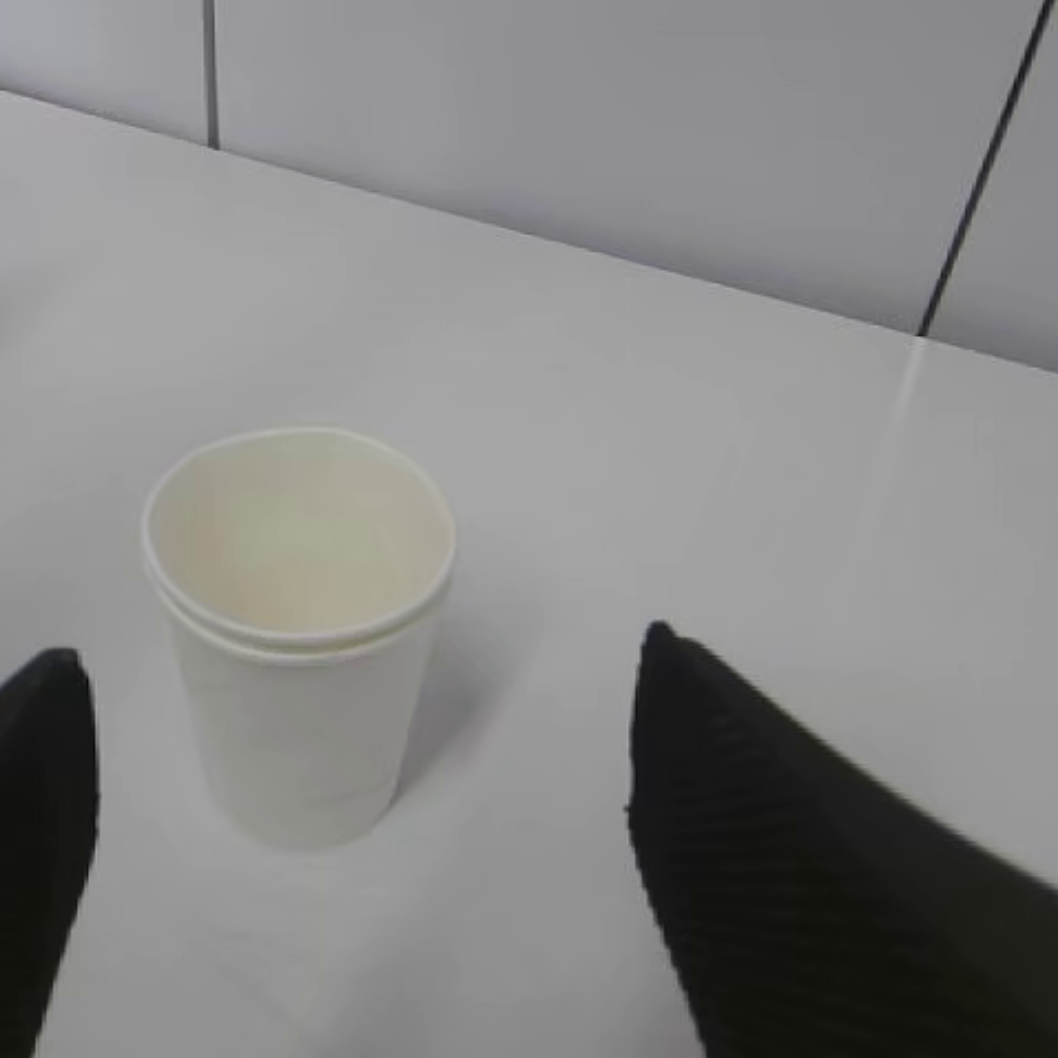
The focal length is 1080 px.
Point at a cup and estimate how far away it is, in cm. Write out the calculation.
Pixel: (299, 543)
Opposite edges: (267, 432), (378, 815)
Size in pixels = √((378 − 267)² + (815 − 432)²) = 399 px
Physical size ≈ 10.9 cm
Depth = focal length × physical size ÷ size in pixels = 1080 × 10.9 ÷ 399 = 29.5 cm
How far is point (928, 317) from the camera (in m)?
0.599
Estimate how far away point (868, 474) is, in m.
0.463
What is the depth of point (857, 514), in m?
0.440
